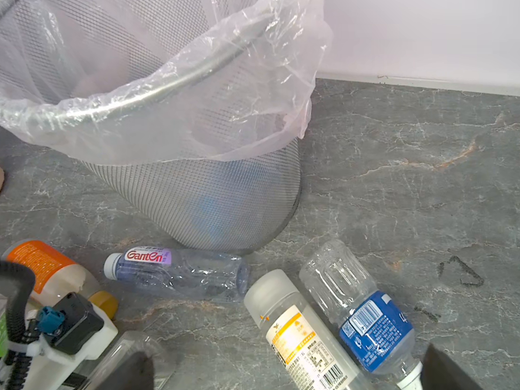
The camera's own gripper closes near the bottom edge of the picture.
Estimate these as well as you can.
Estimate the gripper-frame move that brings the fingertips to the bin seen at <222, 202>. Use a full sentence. It's 60 mm to the left, 63 mm down and 211 mm forward in the gripper's frame.
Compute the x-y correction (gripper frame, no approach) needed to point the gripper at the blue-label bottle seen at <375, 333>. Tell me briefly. Go 88 mm to the right and 163 mm down.
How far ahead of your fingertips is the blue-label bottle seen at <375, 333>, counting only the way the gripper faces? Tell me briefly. 149 mm forward.
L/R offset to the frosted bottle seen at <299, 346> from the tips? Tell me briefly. Approximately 15 mm to the right.
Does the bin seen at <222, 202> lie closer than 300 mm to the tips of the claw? yes
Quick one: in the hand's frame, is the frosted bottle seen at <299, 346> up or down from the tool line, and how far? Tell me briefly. Shift 180 mm down.
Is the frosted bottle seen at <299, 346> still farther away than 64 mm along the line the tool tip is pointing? yes
